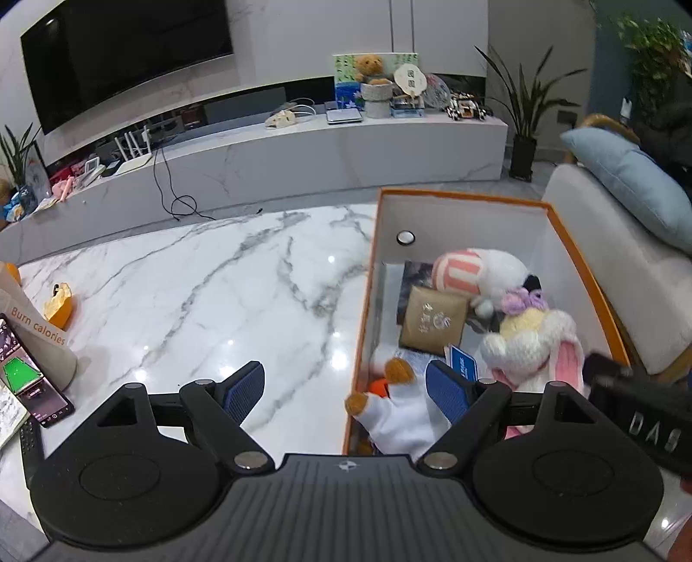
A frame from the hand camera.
Is pixel (378,159) at a shallower depth than the pink striped ear near (476,268)? True or false?
False.
Less than 20 cm from the camera: is that where the marble table near (195,294) is? True or false?
False.
Is the camera closer to the blue card near (463,363) than to the orange-edged white box near (463,197)? True or false?
True.
Does the camera see the tan pouch near (435,320) from a shorter distance than the TV console near (303,151)? True or false?
True.
Report the point-to-point distance between the orange-edged white box near (463,197) and the TV console near (303,151). I need it in cm. Round it.
108
